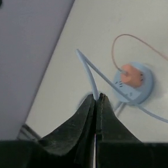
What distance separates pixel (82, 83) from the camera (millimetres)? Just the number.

718

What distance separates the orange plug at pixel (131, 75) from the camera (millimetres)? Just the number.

490

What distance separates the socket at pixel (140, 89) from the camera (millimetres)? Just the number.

510

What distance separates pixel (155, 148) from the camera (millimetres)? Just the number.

33

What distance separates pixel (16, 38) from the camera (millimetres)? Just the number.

828

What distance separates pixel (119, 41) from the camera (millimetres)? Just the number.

647

